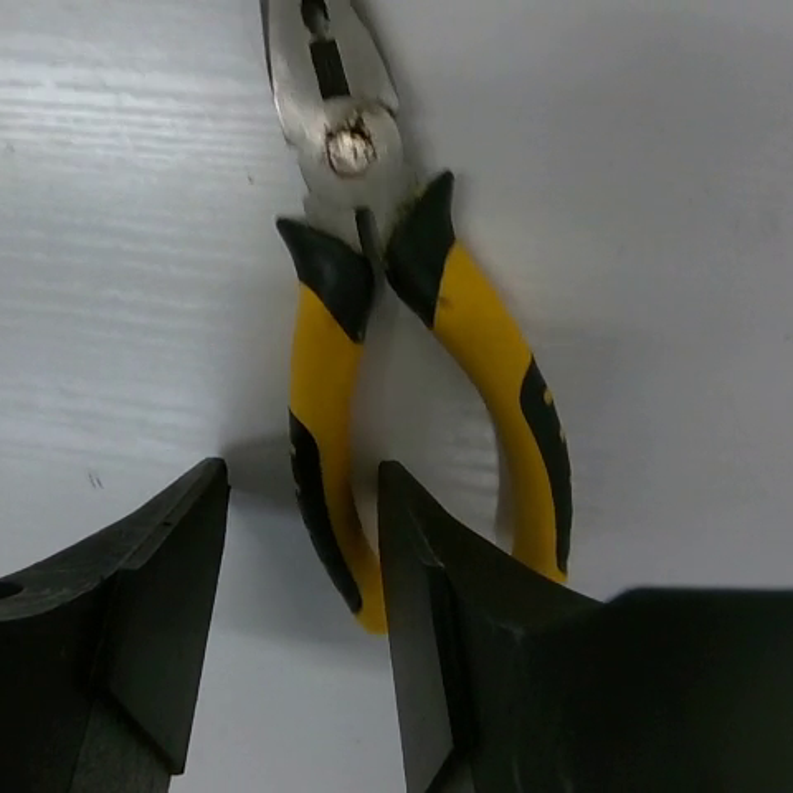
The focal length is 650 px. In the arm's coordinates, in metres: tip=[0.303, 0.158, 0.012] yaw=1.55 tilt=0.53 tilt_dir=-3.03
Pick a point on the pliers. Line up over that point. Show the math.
Pliers: at (352, 157)
Spot straight below the gripper: (299, 474)
Offset right in the image ≈ 0.012 m
Offset up in the image ≈ 0.069 m
Image right, in the arm's axes = (cos(yaw), sin(yaw)) = (cos(1.55), sin(1.55)) = (0.021, 1.000)
Image up, in the arm's axes = (-sin(yaw), cos(yaw)) = (-1.000, 0.021)
Move = offset right * image right + offset up * image up = 0.012 * (0.021, 1.000) + 0.069 * (-1.000, 0.021) = (-0.069, 0.013) m
Goal = tip + move = (0.303, 0.158) + (-0.069, 0.013) = (0.234, 0.171) m
Length of the move = sqrt((-0.069)^2 + 0.013^2) = 0.070 m
Already lined up (within 0.02 m)? 0.070 >= 0.02, so no
